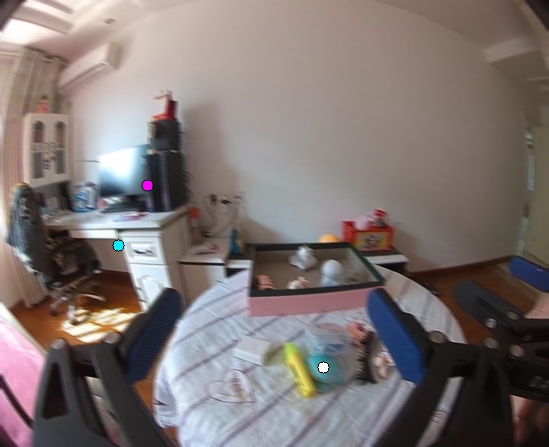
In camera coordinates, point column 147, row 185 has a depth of 1.2 metres.
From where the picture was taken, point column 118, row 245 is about 1.7 metres away.
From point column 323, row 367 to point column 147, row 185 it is 1.4 metres.
